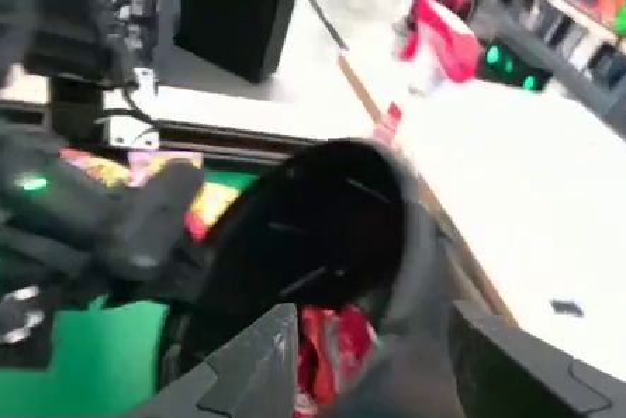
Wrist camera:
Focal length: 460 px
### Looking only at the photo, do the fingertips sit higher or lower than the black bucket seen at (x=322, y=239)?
In the photo, the fingertips appear lower than the black bucket seen at (x=322, y=239).

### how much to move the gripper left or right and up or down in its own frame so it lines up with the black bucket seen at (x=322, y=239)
It's 0.014 meters to the left and 0.048 meters down in the gripper's frame.

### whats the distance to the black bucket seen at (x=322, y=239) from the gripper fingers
It measures 0.209 meters.

